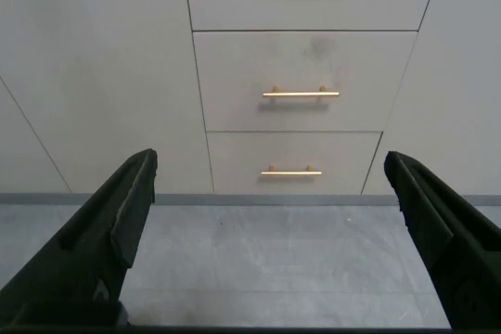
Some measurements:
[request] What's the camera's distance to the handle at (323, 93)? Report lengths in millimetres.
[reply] 631mm.
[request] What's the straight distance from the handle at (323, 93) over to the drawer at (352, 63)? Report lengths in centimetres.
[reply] 7.8cm.
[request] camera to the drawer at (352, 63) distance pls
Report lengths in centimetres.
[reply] 59.4cm.
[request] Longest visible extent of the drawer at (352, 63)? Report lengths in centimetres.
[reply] 40.8cm.
